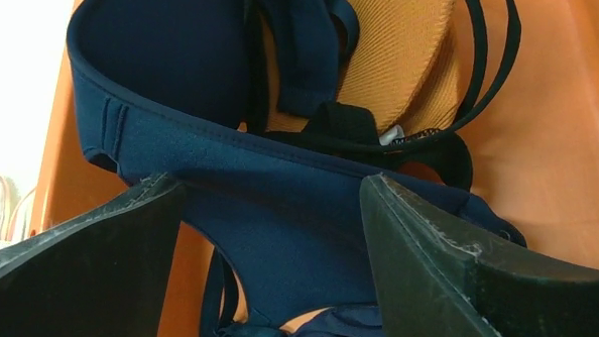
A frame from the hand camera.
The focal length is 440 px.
The separation between the fingertips and the bag at column 166, row 54 measures 7.4 cm.
The separation between the fingertips and the orange bin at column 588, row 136 measures 14.4 cm.
